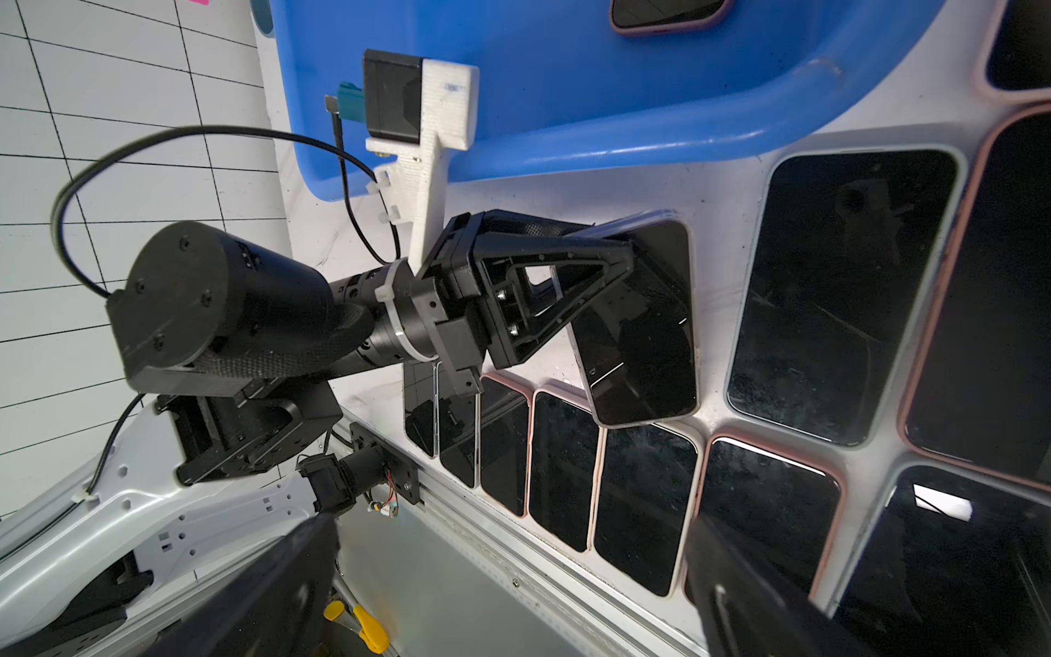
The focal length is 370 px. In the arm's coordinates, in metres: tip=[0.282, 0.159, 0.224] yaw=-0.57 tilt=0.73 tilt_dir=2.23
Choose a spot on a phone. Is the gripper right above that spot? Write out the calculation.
Phone: pixel (855, 211)
Going straight down, the gripper lands at: (715, 351)
Gap right in the picture ≈ 0.057 m
Gap up in the picture ≈ 0.083 m
Picture right, in the arm's axes = (cos(yaw), sin(yaw)) = (cos(-0.57), sin(-0.57)) = (0.842, -0.540)
Picture up, in the arm's axes = (-sin(yaw), cos(yaw)) = (0.540, 0.842)
Move = gap right × picture right + gap up × picture up = 0.057 × (0.842, -0.540) + 0.083 × (0.540, 0.842) = (0.093, 0.039) m
Target = tip + move = (0.282, 0.159) + (0.093, 0.039) = (0.375, 0.198) m
Distance to move = √(0.093² + 0.039²) = 0.101 m
Lined up (within 0.02 m)? 0.101 ≥ 0.02, so no
